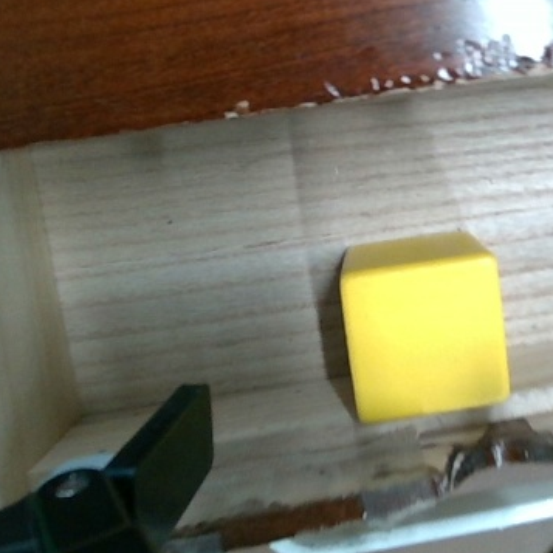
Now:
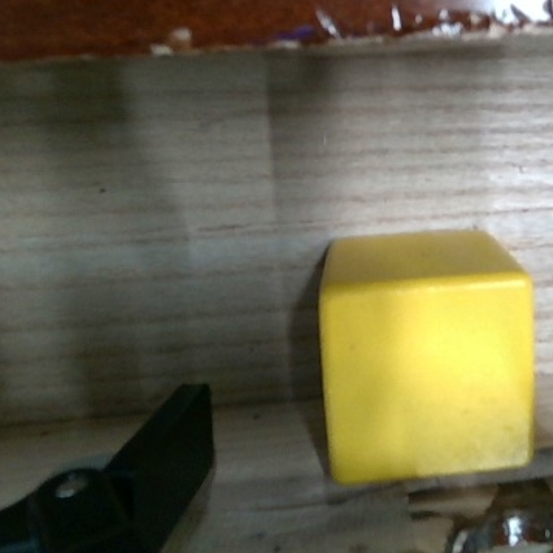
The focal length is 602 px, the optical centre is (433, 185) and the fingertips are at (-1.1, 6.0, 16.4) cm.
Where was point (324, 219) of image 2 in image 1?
[340, 231]
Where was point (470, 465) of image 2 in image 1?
[462, 404]
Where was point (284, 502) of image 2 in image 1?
[324, 446]
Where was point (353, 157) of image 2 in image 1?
[359, 182]
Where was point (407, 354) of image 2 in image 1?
[407, 320]
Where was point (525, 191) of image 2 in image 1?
[496, 198]
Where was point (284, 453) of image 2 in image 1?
[321, 411]
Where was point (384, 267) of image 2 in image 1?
[387, 260]
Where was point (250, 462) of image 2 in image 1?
[296, 419]
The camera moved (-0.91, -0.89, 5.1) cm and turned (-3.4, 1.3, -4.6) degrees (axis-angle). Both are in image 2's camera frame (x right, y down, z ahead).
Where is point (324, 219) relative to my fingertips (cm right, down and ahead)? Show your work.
Same point in image 1: (340, 231)
Lens distortion: small
With the camera's turn undone = (340, 231) rotated by (3.4, -1.3, 4.6) degrees = (324, 187)
Disparity in y = 187 - 219 = -32 px
Pixels from centre = 187 - 185 = 2 px
Depth = (focal length * move down - pixels from centre * move ahead) / disparity = (602 * (-0.89) - 2 * 5.1) / (-32) = (-535.78 - 10.2) / (-32) = -545.98 / (-32) = 17.1 cm
Right of the camera = (x - centre x) * depth / focal length = (324 - 433) * 17.1 / 602 = -3.1 cm
Down from the camera = (y - centre y) * depth / focal length = (219 - 185) * 17.1 / 602 = 1.0 cm
From the fingertips = (right, down, depth) - fingertips = (-3.1, 1.0, 17.1) - (-1.1, 6.0, 16.4) = (-2.0, -5.0, 0.7) cm
Would closing now pinch that exact spot? no
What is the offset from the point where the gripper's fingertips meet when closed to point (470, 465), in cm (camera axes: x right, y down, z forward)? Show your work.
Same point in image 1: (462, 404)
Lens distortion: small
With the camera's turn undone = (462, 404) rotated by (3.4, -1.3, 4.6) degrees = (432, 365)
Disparity in y = 365 - 465 = -100 px
Pixels from centre = 365 - 185 = 180 px
Depth = (focal length * move down - pixels from centre * move ahead) / disparity = (602 * (-0.89) - 180 * 5.1) / (-100) = (-535.78 - 918) / (-100) = -1453.78 / (-100) = 14.5 cm
Right of the camera = (x - centre x) * depth / focal length = (470 - 433) * 14.5 / 602 = 0.9 cm
Down from the camera = (y - centre y) * depth / focal length = (465 - 185) * 14.5 / 602 = 6.7 cm
From the fingertips = (right, down, depth) - fingertips = (0.9, 6.7, 14.5) - (-1.1, 6.0, 16.4) = (2.0, 0.7, -1.9) cm
Would closing now pinch that exact spot? yes
